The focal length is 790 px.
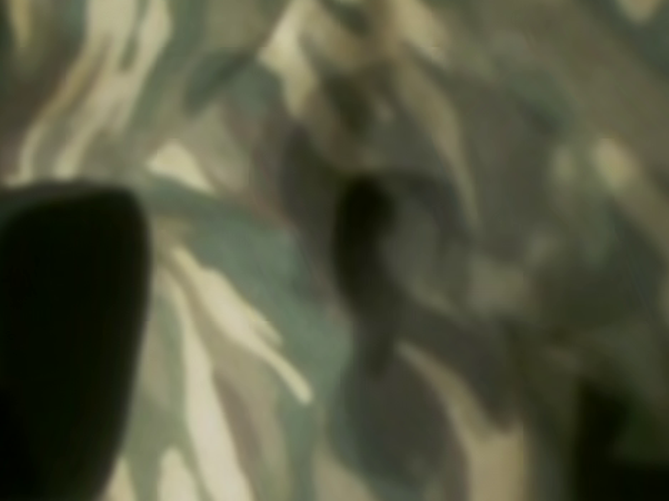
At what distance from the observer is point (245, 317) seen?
180 mm

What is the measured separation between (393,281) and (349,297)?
0.011 metres

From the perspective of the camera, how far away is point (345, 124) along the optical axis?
0.161 meters

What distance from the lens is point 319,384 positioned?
0.166 metres

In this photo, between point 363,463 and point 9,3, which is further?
point 9,3

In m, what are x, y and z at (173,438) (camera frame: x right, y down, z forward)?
(-0.038, 0.046, 0.193)

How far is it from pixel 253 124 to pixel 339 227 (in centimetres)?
2.9

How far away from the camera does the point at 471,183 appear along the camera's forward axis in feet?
0.477

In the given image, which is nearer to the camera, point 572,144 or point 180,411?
point 572,144

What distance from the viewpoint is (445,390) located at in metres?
0.145

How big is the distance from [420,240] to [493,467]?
0.147ft

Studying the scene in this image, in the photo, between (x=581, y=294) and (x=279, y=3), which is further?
(x=279, y=3)

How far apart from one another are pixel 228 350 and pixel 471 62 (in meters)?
0.085

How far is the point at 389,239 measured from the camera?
6.12 inches

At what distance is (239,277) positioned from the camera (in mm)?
180

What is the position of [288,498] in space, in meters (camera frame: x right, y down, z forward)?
(-0.009, 0.053, 0.168)

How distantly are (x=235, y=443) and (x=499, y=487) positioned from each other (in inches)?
2.69

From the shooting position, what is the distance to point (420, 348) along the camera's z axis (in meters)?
0.149

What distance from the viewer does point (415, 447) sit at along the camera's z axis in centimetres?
14.8

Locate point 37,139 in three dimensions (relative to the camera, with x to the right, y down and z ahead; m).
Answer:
(-0.075, -0.028, 0.214)

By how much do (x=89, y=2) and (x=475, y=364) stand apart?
5.42 inches

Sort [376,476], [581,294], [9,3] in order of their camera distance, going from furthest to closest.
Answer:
[9,3] > [376,476] > [581,294]

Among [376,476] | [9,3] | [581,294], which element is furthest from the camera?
[9,3]
